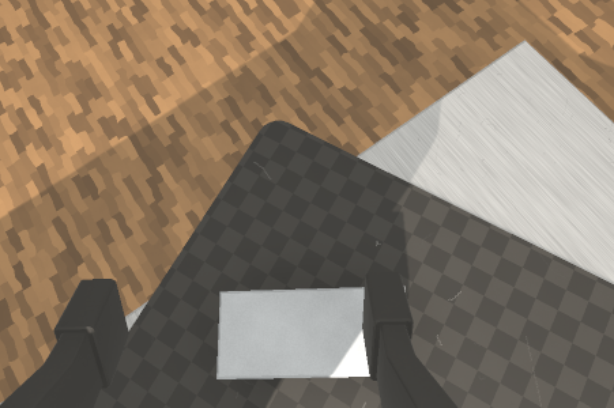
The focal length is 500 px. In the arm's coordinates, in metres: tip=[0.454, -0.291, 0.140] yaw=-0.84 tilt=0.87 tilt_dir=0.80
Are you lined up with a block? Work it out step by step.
Block: at (292, 333)
Where the gripper would land if lowered straight down: (284, 323)
Gap right in the picture: about 0.003 m
Gap up in the picture: about -0.005 m
Picture right, in the arm's axes = (cos(yaw), sin(yaw)) = (cos(-0.84), sin(-0.84)) = (0.667, -0.745)
Picture up, in the arm's axes = (-sin(yaw), cos(yaw)) = (0.745, 0.667)
Move = gap right * picture right + gap up * picture up = 0.003 * (0.667, -0.745) + (-0.005) * (0.745, 0.667) = (-0.002, -0.006) m
Target = tip + move = (0.454, -0.291) + (-0.002, -0.006) = (0.452, -0.297) m
Length of the move = sqrt((-0.002)^2 + (-0.006)^2) = 0.006 m
Lined up (within 0.02 m)? 0.006 < 0.02, so yes
